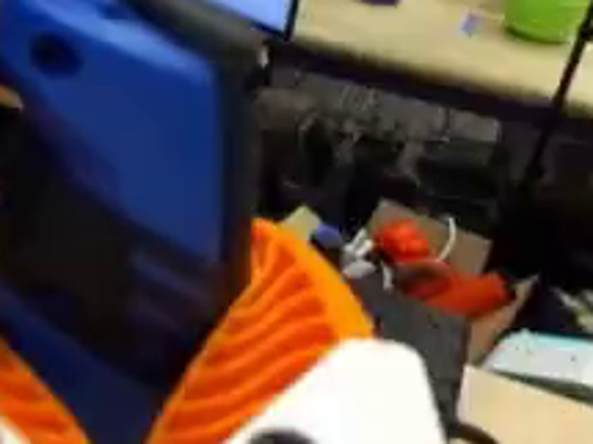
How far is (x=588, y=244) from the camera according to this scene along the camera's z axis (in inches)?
98.64

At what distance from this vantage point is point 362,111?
11.856 ft

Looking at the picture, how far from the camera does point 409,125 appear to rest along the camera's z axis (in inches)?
139.21

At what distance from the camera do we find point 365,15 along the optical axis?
2.60m

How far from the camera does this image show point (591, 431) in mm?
897

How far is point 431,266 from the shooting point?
1.26m

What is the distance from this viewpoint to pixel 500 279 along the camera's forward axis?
121.3cm

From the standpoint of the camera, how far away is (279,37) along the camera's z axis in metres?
1.52

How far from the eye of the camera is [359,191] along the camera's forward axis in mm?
2932
